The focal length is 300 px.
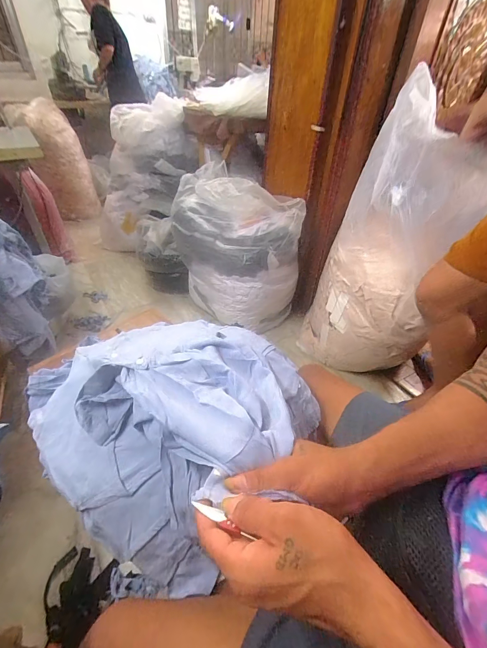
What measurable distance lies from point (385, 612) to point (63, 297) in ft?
4.760

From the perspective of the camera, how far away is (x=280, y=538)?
8.40 inches

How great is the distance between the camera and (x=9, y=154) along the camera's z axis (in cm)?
110.1

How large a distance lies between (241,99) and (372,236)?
0.789 m

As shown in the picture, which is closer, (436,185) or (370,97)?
(436,185)

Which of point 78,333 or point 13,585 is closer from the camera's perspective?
point 13,585

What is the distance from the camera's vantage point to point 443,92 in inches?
48.58

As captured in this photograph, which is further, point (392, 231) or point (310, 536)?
point (392, 231)

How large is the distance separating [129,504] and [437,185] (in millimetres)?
903

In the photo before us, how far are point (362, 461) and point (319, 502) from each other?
5.9cm

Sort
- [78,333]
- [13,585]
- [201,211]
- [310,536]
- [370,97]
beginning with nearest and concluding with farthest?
[310,536], [13,585], [370,97], [201,211], [78,333]

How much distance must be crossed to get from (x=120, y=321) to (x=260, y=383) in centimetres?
125.1

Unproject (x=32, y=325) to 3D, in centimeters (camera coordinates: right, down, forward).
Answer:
(-65.5, 0.4, 93.5)

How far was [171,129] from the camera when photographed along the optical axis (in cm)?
152.9

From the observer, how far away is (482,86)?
53.29 inches

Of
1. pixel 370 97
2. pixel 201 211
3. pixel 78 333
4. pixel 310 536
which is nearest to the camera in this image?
pixel 310 536

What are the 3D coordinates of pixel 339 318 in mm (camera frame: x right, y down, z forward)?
(372, -23, 1167)

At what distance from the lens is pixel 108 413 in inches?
17.10

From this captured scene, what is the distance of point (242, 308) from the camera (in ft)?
4.414

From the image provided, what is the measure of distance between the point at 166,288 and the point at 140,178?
25.24 inches

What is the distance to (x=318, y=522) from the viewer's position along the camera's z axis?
0.222 m

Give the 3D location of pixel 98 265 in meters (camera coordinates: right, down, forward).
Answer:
(-0.881, -0.356, 1.831)

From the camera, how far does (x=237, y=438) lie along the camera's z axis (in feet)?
1.072
